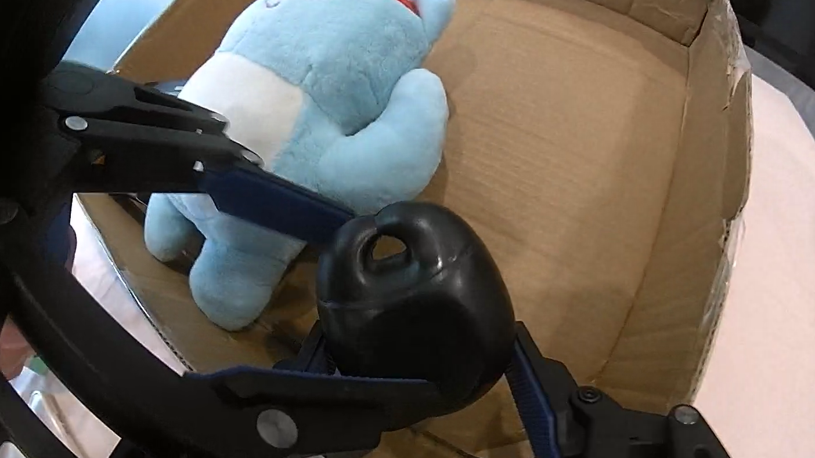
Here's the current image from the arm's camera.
Input: What's the black kettlebell-shaped weight located at (427, 311)'s width?
Output: ~0.05 m.
Input: Which has more distance from the camera: the black kettlebell-shaped weight located at (427, 311) or the blue plush toy located at (318, 81)?
Output: The blue plush toy.
Input: How far is the cardboard box located at (588, 60) from where the picture was taken?
Output: ~0.22 m.
